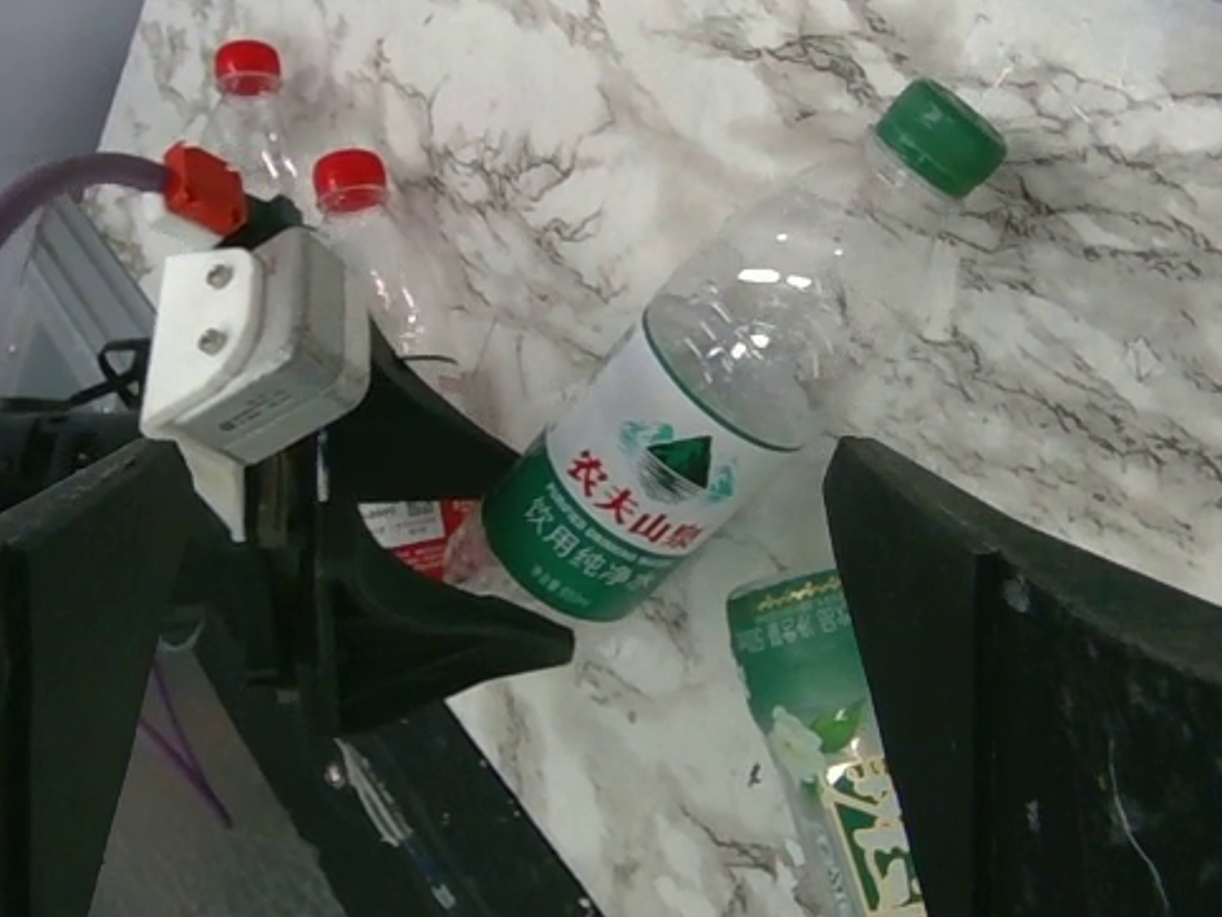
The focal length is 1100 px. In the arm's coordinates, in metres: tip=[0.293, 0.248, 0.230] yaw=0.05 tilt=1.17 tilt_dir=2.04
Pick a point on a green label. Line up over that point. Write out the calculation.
Green label: pixel (641, 472)
Spot straight below the gripper: (1052, 456)
Gap right in the picture ≈ -0.094 m
Gap up in the picture ≈ -0.003 m
Picture right, in the arm's axes = (cos(yaw), sin(yaw)) = (cos(0.05), sin(0.05)) = (0.999, 0.050)
Picture up, in the arm's axes = (-sin(yaw), cos(yaw)) = (-0.050, 0.999)
Move = gap right × picture right + gap up × picture up = -0.094 × (0.999, 0.050) + (-0.003) × (-0.050, 0.999) = (-0.094, -0.008) m
Goal = tip + move = (0.293, 0.248) + (-0.094, -0.008) = (0.199, 0.240) m
Length of the move = √((-0.094)² + (-0.008)²) = 0.094 m
Lined up already (within 0.02 m)? 0.094 ≥ 0.02, so no
